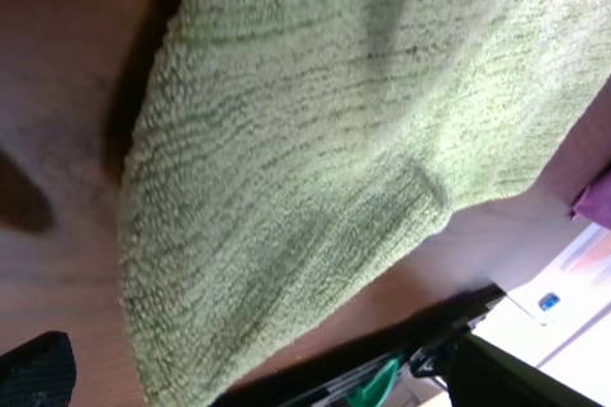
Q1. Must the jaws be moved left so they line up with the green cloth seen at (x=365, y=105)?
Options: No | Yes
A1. No

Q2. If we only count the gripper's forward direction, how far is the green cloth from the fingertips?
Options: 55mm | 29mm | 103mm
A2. 55mm

